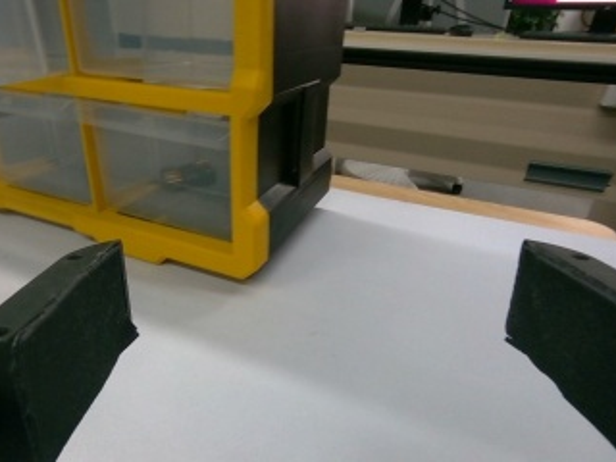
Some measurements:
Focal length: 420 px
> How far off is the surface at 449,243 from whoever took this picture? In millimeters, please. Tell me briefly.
From where the picture was taken, the surface at 449,243 is about 338 millimeters away.
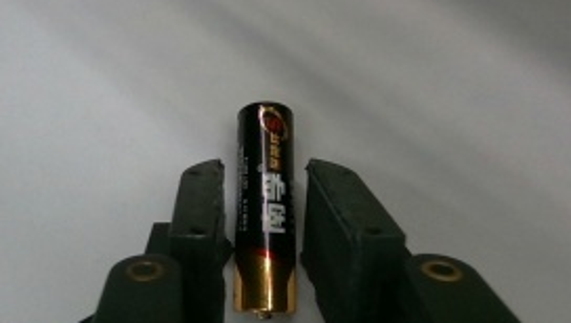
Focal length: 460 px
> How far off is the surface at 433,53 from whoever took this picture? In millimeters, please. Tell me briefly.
From where the picture was taken, the surface at 433,53 is about 134 millimeters away.
